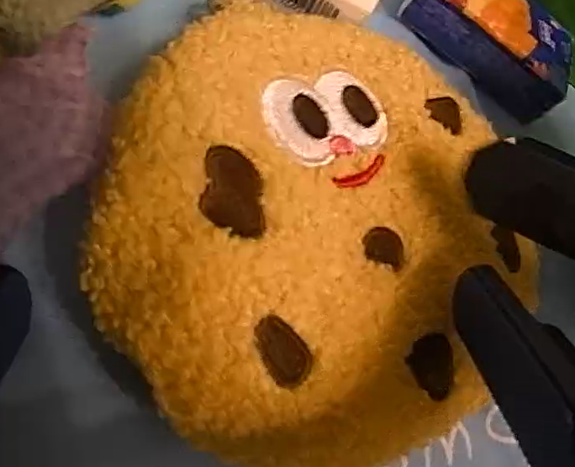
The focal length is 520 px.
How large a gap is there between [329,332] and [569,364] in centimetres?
4.7

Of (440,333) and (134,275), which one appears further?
(440,333)

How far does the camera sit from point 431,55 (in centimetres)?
18.8

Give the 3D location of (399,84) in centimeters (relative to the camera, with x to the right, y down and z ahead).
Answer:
(3.2, -4.1, 13.9)

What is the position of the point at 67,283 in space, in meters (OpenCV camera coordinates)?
(-0.050, 0.013, 0.112)

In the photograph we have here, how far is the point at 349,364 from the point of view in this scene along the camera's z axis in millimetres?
103

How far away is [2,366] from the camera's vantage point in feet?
0.299

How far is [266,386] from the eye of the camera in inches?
3.64

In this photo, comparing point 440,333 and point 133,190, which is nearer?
point 133,190

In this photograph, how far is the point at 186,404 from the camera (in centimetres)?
8.9

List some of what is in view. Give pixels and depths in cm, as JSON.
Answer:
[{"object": "round yellow fuzzy cookie plush", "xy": [299, 223], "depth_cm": 10.8}]

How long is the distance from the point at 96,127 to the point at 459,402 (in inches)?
4.14

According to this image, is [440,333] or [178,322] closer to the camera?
[178,322]

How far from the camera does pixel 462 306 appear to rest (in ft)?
0.362

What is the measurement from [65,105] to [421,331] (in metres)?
0.093

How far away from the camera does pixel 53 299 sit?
110mm

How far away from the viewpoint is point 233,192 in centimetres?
10.2
